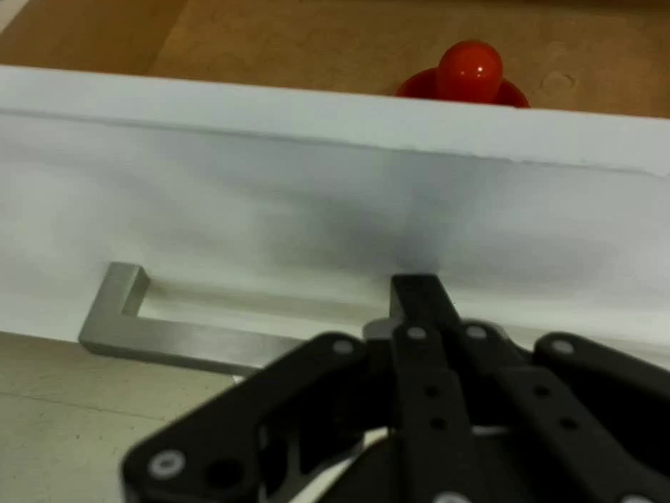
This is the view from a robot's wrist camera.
the depth at the surface at column 35, row 418? Report lengths in millimetres.
Answer:
Roughly 985 mm
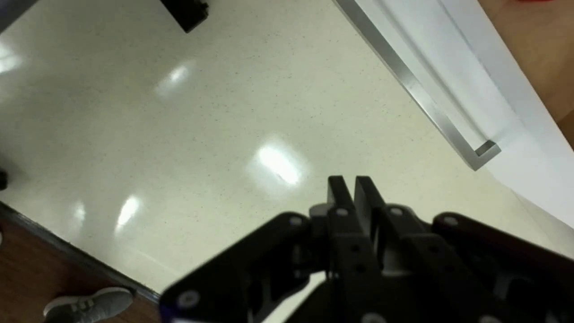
the depth at the surface at column 556, row 176? Report lengths in millimetres.
Answer:
Roughly 301 mm
